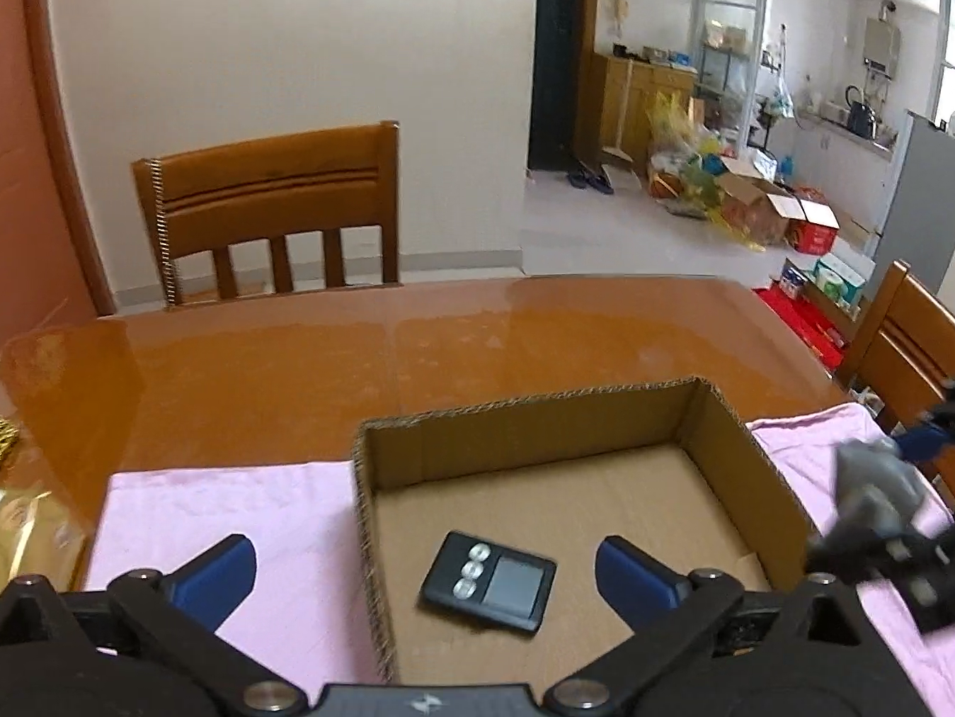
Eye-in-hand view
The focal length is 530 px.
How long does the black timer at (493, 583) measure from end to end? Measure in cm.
6.7 centimetres end to end.
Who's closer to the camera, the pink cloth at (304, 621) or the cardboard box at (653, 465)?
The pink cloth is nearer the lens.
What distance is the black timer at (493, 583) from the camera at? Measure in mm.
Close to 279 millimetres.
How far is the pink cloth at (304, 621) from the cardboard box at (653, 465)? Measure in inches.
I get 10.3 inches.
